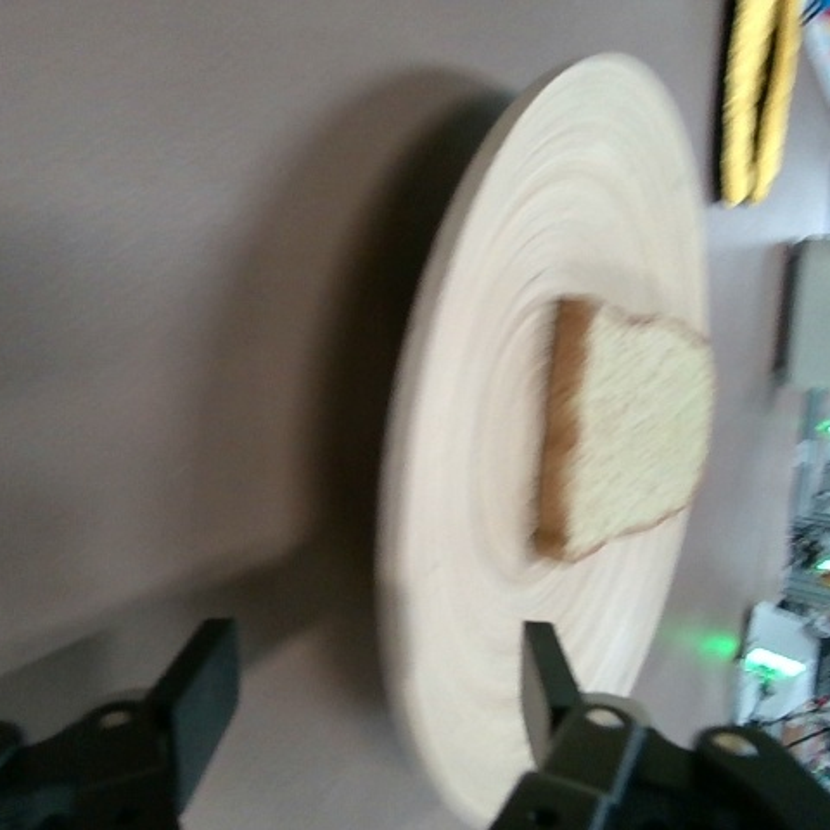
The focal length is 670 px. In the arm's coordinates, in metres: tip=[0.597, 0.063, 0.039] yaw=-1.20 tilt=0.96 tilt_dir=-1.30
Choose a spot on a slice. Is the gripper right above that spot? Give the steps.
Slice: pixel (632, 379)
Going straight down, the gripper lands at: (261, 630)
Gap right in the image ~ 0.201 m
Gap up in the image ~ 0.053 m
Image right, in the arm's axes = (cos(yaw), sin(yaw)) = (cos(-1.20), sin(-1.20)) = (0.362, -0.932)
Image up, in the arm's axes = (-sin(yaw), cos(yaw)) = (0.932, 0.362)
Move = gap right * image right + gap up * image up = 0.201 * (0.362, -0.932) + 0.053 * (0.932, 0.362) = (0.122, -0.168) m
Target = tip + move = (0.597, 0.063) + (0.122, -0.168) = (0.719, -0.105) m
Distance to move = sqrt(0.122**2 + (-0.168)**2) = 0.208 m
Lined up (within 0.02 m)? 0.208 >= 0.02, so no
